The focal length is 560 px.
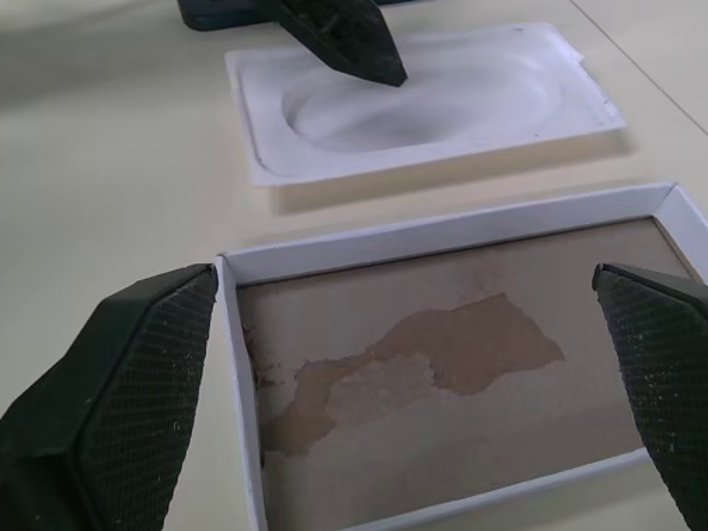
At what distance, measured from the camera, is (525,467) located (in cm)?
16.6

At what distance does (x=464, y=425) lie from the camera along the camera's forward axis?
17.4 cm

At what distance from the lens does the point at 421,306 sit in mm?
199

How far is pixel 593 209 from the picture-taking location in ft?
0.723

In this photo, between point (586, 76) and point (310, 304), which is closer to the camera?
point (310, 304)

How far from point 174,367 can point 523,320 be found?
0.146 m

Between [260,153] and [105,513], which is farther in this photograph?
[260,153]

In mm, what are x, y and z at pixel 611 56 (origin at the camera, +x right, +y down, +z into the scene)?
(142, -115, 297)

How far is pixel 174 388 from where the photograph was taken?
0.262 feet

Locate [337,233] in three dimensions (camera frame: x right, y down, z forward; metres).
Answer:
(-0.006, -0.012, 0.201)

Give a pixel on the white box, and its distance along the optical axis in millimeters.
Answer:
(463, 370), 186 millimeters

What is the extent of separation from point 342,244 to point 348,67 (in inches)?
3.67

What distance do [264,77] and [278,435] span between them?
0.172m

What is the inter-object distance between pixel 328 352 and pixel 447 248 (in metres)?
0.063

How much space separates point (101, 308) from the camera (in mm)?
75

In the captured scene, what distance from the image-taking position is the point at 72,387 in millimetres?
63

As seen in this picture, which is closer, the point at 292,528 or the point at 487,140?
the point at 292,528

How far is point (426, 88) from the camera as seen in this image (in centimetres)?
26.8
